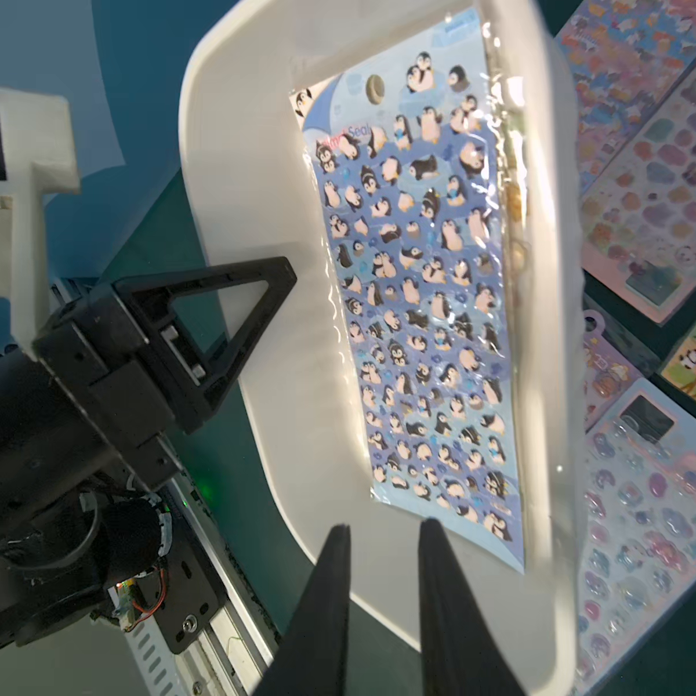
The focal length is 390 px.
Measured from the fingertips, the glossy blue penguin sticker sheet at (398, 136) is 14.5 centimetres away.
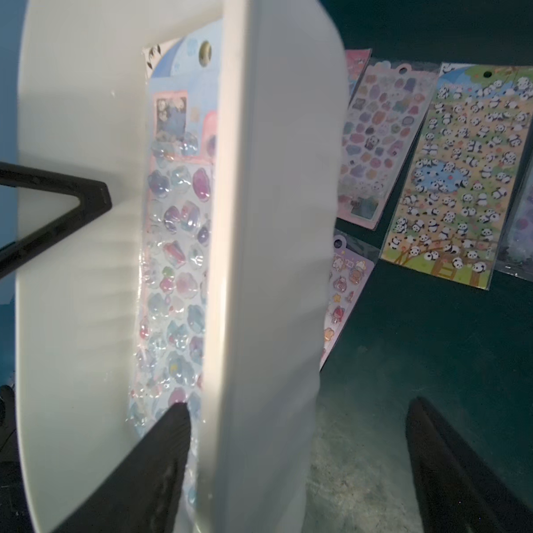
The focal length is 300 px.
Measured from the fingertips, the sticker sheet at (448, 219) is 27.1 centimetres away.
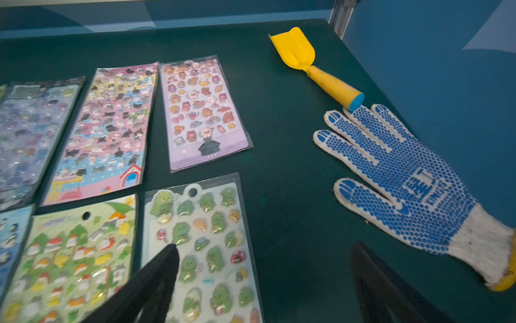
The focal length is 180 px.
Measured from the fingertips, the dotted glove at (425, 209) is 20.8 centimetres away.
